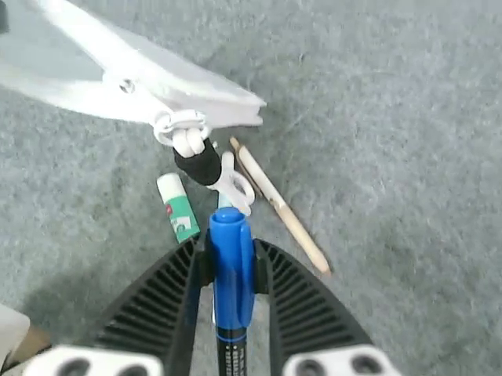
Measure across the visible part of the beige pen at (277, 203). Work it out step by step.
Real span ≈ 14.9 cm
Edges: (230, 138), (329, 274)
Apparent span = sqrt((329 - 230)^2 + (274 - 138)^2) = 168 px
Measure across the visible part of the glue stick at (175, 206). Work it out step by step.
Real span ≈ 2.0 cm
Edges: (166, 210), (188, 202)
Apparent span = sqrt((188 - 166)^2 + (210 - 202)^2) = 23 px
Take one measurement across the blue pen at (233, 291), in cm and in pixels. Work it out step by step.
Real span ≈ 1.4 cm
Edges: (214, 293), (253, 290)
Apparent span = sqrt((253 - 214)^2 + (293 - 290)^2) = 39 px
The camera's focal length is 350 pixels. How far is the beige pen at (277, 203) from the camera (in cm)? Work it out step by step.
Distance = focal length * real span / apparent span = 350 * 14.9 / 168 = 31.0 cm
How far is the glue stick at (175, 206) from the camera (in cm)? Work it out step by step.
Distance = focal length * real span / apparent span = 350 * 2.0 / 23 = 30.4 cm
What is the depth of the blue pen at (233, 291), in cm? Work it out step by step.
Distance = focal length * real span / apparent span = 350 * 1.4 / 39 = 12.6 cm
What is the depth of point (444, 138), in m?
0.34
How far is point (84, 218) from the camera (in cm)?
31.6
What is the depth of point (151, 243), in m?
0.30
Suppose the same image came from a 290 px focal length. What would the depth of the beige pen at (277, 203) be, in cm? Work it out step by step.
Distance = focal length * real span / apparent span = 290 * 14.9 / 168 = 25.7 cm
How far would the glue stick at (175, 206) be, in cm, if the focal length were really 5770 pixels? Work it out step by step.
Distance = focal length * real span / apparent span = 5770 * 2.0 / 23 = 501.7 cm
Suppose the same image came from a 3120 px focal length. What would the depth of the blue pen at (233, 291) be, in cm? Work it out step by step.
Distance = focal length * real span / apparent span = 3120 * 1.4 / 39 = 112.0 cm
